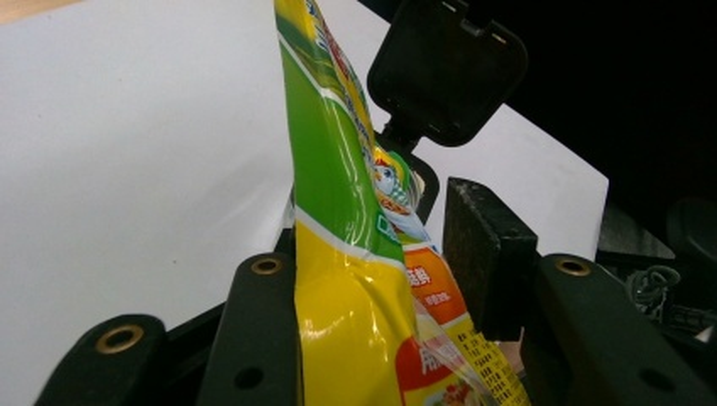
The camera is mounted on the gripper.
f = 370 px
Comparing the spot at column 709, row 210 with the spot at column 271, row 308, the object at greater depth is the spot at column 709, row 210.
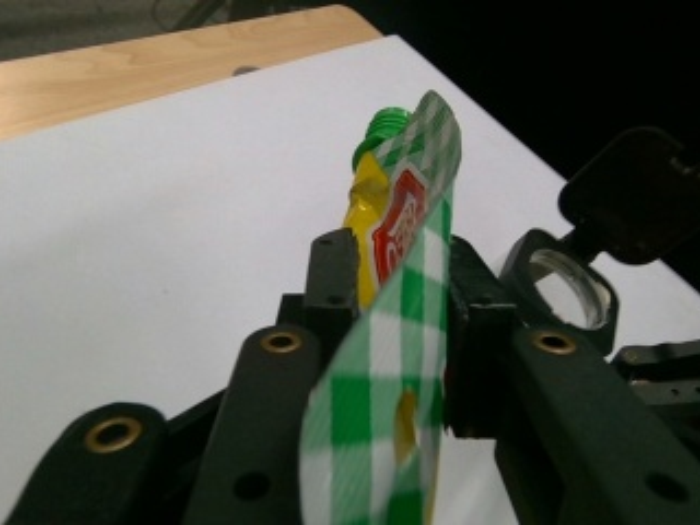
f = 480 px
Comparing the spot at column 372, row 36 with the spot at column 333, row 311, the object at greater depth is the spot at column 372, row 36.
